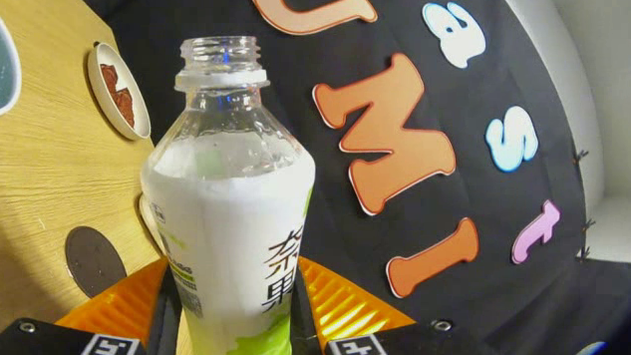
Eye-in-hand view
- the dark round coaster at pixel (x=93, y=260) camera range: 220 mm
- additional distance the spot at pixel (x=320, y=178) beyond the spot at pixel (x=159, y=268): 568 mm
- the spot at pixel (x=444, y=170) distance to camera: 768 mm
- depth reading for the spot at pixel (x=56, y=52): 285 mm
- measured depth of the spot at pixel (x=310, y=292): 119 mm
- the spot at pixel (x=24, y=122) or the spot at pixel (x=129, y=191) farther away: the spot at pixel (x=129, y=191)
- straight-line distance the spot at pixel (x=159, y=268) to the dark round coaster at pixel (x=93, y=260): 153 mm
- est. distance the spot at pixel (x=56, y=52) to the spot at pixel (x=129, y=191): 232 mm
